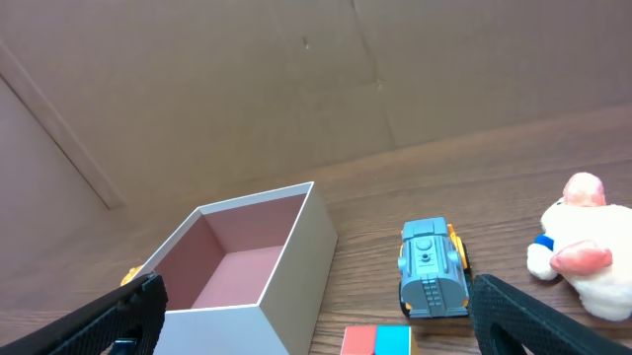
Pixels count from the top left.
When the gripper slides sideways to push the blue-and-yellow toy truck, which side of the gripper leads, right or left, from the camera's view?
Right.
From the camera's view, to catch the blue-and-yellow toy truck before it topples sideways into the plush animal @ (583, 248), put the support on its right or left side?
Right.
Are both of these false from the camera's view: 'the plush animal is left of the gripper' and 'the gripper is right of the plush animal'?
Yes.
